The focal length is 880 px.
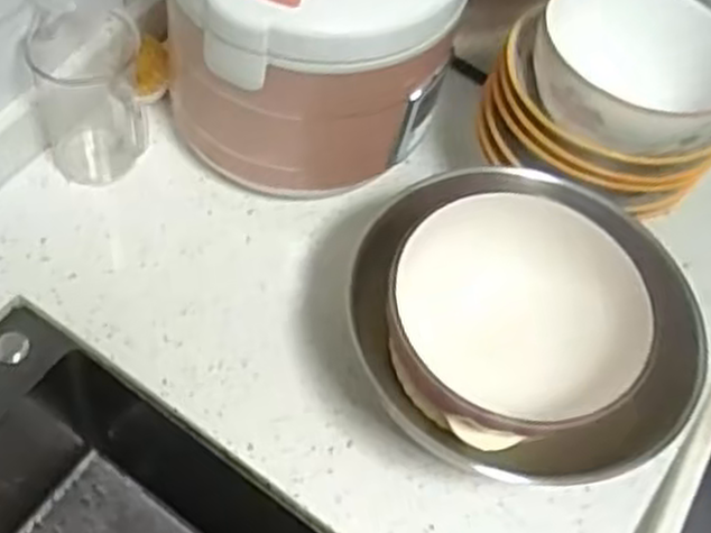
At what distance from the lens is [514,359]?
73.8 cm

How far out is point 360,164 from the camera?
2.516ft

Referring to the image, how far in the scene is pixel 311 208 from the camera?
30.85 inches

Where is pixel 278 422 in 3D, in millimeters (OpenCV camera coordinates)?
(-60, 120, 670)

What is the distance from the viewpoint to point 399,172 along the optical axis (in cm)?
81.7

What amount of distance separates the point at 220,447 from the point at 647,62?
45.3 cm

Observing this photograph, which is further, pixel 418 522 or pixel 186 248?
pixel 186 248

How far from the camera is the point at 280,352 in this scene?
2.308ft

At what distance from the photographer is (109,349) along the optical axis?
26.55 inches

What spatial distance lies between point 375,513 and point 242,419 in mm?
120

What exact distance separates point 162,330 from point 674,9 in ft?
1.516

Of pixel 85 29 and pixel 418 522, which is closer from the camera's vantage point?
pixel 418 522

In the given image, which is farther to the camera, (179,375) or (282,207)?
(282,207)

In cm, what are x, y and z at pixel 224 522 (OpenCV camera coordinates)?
(-12.5, 24.3, 81.6)

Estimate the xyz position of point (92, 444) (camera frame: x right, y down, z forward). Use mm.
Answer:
(-257, 175, 824)

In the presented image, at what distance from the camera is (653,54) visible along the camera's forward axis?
0.747 metres

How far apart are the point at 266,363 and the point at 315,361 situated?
0.130 ft

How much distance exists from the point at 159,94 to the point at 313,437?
34.9cm

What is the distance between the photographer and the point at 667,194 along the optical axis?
74.1 cm

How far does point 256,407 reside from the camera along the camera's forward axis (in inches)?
26.48

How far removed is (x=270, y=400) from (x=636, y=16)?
41.4 cm
